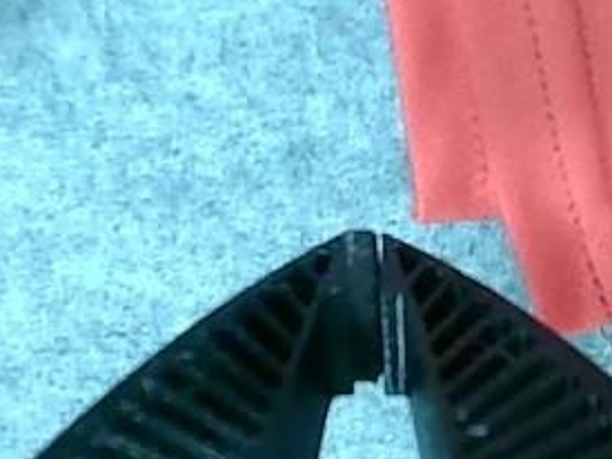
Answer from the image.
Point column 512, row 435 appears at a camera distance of nine centimetres.
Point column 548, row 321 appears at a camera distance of seventeen centimetres.
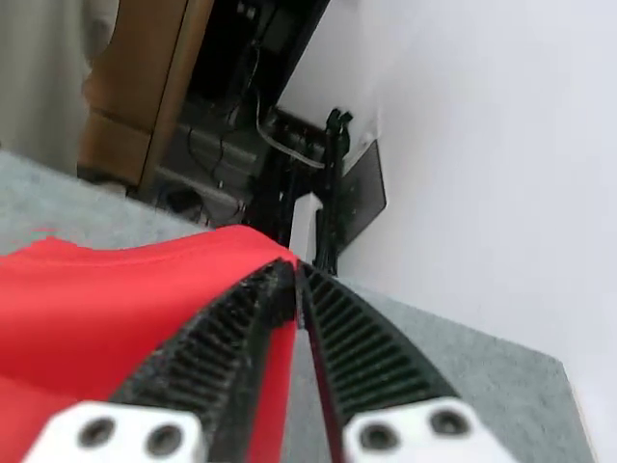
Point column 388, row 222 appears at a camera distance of one hundred one centimetres.
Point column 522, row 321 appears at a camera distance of fifty-nine centimetres.
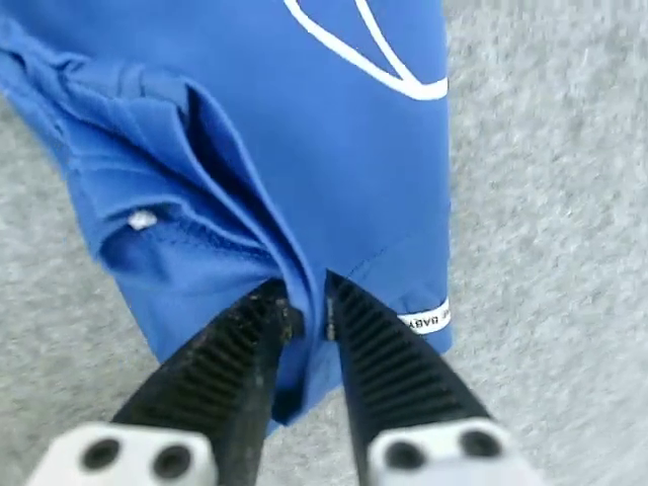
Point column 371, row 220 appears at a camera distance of seventeen centimetres.
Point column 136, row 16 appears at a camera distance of thirteen centimetres.
